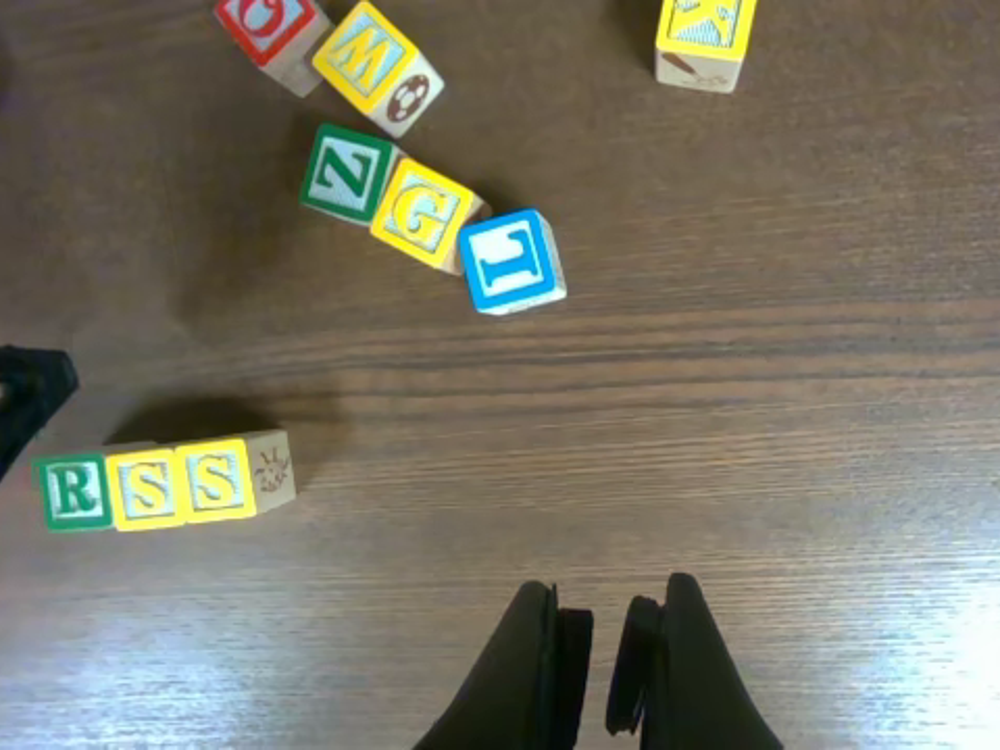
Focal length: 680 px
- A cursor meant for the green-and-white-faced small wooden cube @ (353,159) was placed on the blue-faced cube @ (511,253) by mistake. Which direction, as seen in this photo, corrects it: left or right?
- Left.
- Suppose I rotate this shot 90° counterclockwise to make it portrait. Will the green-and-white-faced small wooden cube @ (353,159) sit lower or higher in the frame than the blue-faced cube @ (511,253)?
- Lower.
